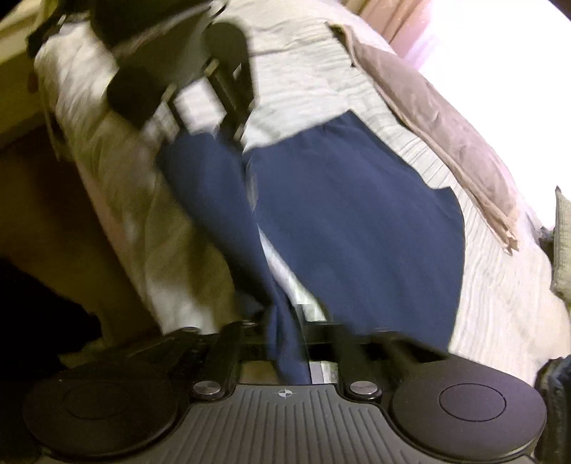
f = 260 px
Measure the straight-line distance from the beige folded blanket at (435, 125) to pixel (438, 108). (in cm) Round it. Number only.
8

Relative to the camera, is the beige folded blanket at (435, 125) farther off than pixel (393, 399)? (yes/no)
yes

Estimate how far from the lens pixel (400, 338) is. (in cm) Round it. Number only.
8

